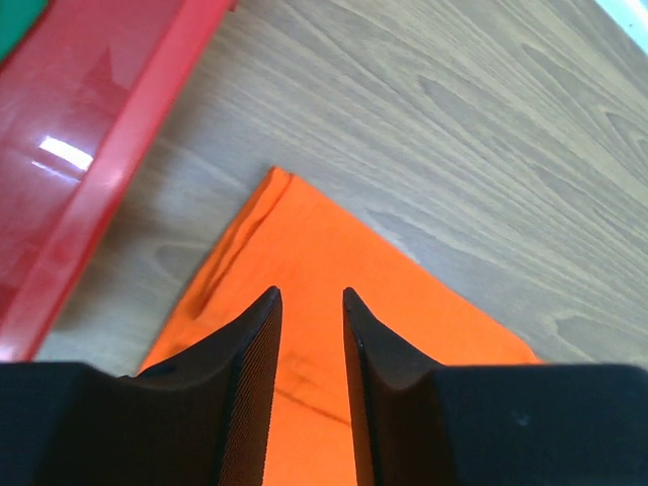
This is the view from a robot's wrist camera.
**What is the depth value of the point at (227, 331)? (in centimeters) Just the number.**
10.0

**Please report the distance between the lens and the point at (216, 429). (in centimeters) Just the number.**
6.5

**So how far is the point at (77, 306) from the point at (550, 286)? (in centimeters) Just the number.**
32.5

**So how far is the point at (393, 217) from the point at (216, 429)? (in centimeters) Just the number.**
21.1

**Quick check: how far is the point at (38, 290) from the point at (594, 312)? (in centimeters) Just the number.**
38.2

